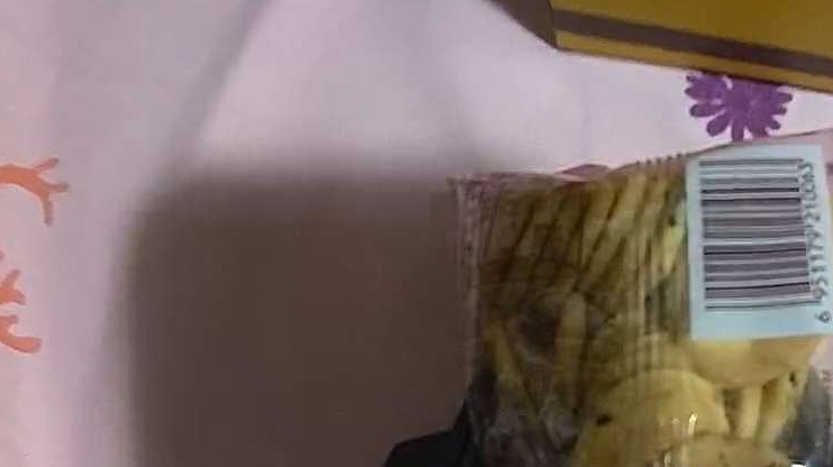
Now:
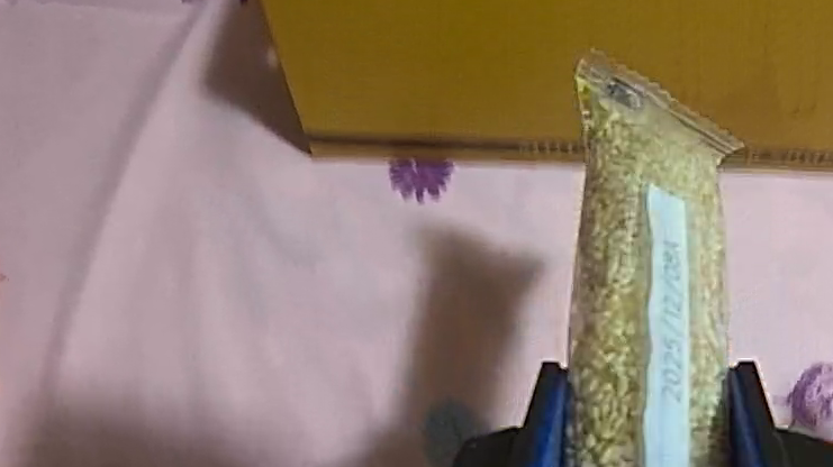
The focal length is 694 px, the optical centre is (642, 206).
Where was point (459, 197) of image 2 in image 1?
[794, 139]
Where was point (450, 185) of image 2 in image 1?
[784, 123]
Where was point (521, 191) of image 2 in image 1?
out of view
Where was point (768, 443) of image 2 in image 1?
on the gripper
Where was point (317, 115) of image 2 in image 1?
out of view
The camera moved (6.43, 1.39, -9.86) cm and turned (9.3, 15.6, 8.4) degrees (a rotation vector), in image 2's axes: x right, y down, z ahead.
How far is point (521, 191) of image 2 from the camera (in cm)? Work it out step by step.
Same point in image 1: out of view, so can't triangulate
Depth ≈ 27.6 cm
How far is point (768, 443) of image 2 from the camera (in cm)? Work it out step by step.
Same point in image 1: it moves with the camera, so can't triangulate
Depth ≈ 9.4 cm
